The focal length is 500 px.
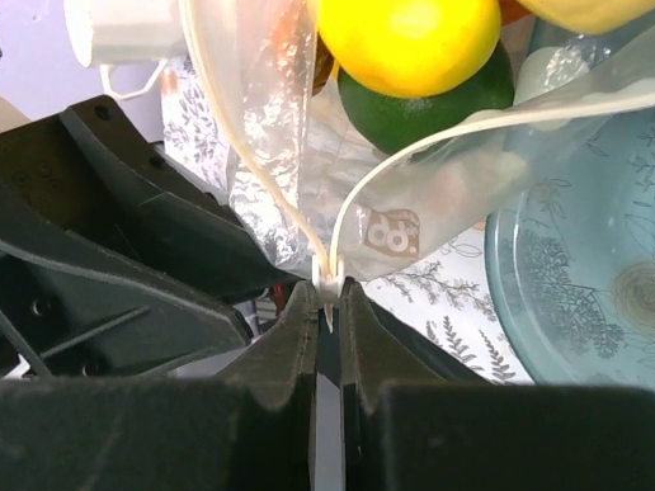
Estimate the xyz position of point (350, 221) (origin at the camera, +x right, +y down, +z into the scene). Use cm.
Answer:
(0.7, -0.7, 14.9)

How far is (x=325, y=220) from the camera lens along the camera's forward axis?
146 mm

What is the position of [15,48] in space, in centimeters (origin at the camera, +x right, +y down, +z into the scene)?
(-36.4, -23.0, 57.5)

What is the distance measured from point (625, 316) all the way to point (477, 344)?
10.4 centimetres

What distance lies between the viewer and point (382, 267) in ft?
0.52

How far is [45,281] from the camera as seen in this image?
180 mm

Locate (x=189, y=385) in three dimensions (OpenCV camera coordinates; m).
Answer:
(-0.009, 0.010, 0.035)

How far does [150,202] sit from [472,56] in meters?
0.14

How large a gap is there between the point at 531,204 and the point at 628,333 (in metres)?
0.08

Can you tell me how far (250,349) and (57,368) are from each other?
0.12 m

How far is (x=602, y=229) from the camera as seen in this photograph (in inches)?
9.92

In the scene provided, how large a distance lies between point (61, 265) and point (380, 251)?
103mm

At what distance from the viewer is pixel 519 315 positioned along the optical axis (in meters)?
0.22

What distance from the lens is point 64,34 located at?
1.969 ft

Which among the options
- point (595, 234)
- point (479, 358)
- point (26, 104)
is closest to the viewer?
point (595, 234)

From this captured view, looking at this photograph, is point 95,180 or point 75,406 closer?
point 75,406

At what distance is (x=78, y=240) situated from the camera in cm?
17.0

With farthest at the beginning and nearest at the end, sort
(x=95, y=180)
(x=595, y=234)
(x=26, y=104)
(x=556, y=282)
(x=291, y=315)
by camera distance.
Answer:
(x=26, y=104)
(x=556, y=282)
(x=595, y=234)
(x=95, y=180)
(x=291, y=315)

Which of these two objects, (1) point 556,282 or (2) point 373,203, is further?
(1) point 556,282

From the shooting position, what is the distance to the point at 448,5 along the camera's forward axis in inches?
5.64

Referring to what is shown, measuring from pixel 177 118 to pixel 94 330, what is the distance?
515 mm

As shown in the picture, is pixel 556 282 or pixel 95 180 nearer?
pixel 95 180

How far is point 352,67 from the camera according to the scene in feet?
0.57
